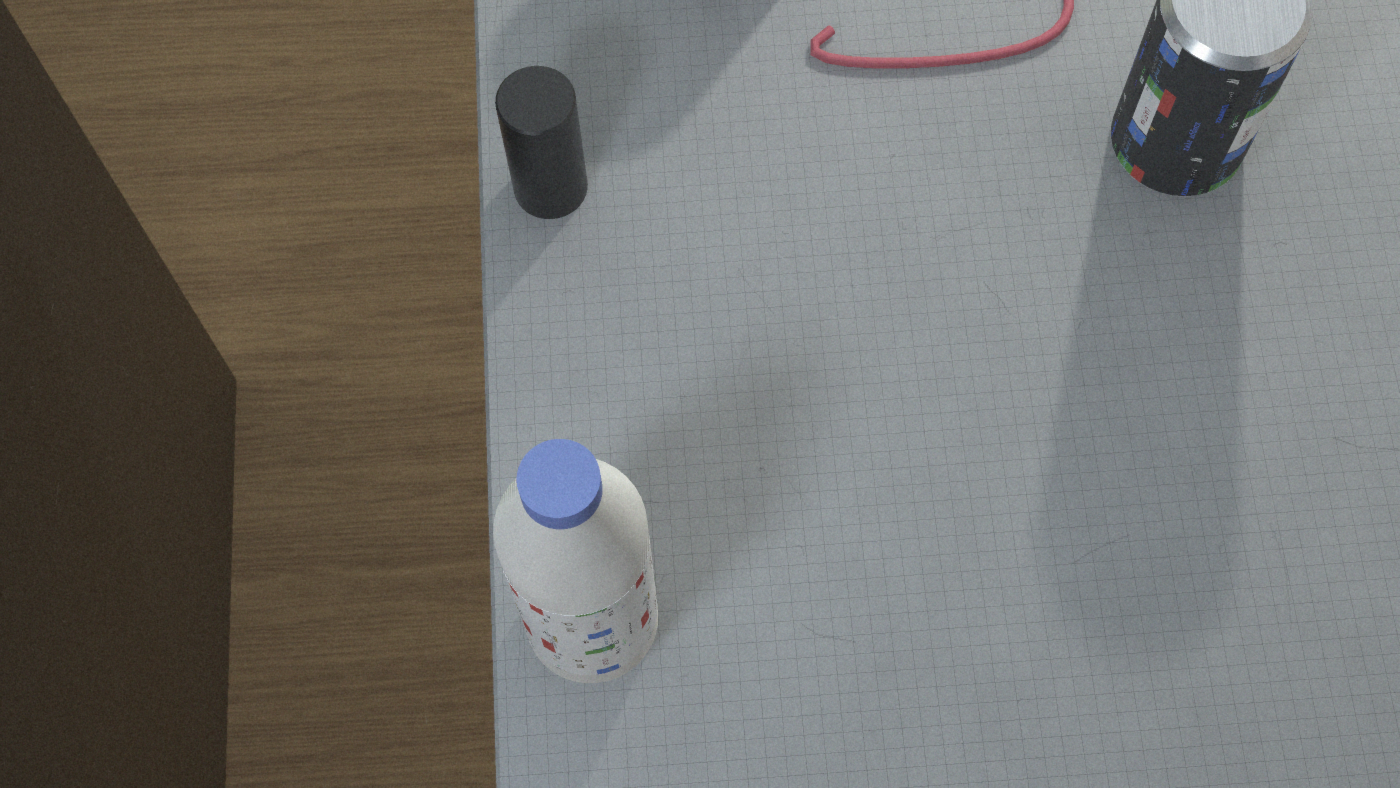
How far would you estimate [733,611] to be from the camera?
83.6 cm

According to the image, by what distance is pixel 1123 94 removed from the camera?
894 millimetres

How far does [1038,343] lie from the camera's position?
0.884 m

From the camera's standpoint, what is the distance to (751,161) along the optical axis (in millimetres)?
924

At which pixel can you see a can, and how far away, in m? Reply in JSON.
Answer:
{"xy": [1203, 89], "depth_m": 0.823}

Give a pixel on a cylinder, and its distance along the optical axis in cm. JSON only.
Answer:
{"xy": [542, 141], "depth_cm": 84.3}

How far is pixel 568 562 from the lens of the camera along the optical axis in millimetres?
691

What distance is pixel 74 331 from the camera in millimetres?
1374

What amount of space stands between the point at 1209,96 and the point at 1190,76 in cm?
1.4

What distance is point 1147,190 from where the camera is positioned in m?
0.915

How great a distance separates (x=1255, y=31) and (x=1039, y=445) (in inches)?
8.14

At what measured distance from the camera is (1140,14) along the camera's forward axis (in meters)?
0.954

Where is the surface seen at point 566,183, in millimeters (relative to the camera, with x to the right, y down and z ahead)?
(-63, -100, 885)

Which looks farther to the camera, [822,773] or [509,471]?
[509,471]

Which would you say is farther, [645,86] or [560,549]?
[645,86]

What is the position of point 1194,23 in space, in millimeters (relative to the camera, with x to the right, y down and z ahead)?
(214, -160, 808)

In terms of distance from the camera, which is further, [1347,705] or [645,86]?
[645,86]

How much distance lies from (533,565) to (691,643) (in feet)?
0.502

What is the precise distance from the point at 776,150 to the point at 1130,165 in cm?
17.2
